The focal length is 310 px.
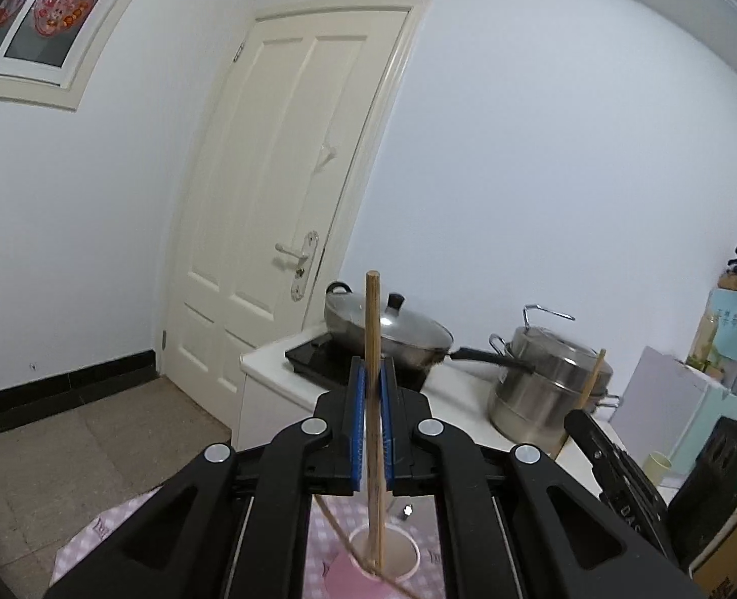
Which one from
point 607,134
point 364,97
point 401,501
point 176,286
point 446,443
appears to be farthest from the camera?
point 176,286

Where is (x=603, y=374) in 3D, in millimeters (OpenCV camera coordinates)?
(496, 164, 515)

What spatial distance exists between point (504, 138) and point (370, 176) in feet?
1.493

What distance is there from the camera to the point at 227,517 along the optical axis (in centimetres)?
5.3

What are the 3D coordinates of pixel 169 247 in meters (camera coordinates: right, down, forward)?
(-0.993, -0.250, 1.323)

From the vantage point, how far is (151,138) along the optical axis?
3.334ft

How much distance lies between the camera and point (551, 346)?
0.567m

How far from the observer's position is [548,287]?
83.2 centimetres

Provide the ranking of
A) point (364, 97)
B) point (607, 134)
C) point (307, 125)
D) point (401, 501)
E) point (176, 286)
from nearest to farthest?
point (401, 501)
point (607, 134)
point (364, 97)
point (307, 125)
point (176, 286)

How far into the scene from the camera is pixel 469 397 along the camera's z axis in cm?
76.5

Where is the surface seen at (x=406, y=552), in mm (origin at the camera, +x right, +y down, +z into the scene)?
(41, 282, 262)

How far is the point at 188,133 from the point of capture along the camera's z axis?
1.188 metres

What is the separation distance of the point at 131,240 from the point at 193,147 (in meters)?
0.533

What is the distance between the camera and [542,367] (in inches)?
22.15

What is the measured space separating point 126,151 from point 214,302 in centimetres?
81.1

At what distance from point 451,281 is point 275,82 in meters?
1.079

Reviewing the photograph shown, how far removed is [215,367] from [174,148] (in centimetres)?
106.4

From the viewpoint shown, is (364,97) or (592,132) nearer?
(592,132)

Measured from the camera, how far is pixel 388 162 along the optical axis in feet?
3.102

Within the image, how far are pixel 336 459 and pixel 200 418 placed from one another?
5.253 feet

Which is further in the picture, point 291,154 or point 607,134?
point 291,154

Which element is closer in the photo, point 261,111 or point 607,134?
point 607,134

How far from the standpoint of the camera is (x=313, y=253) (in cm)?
106.2
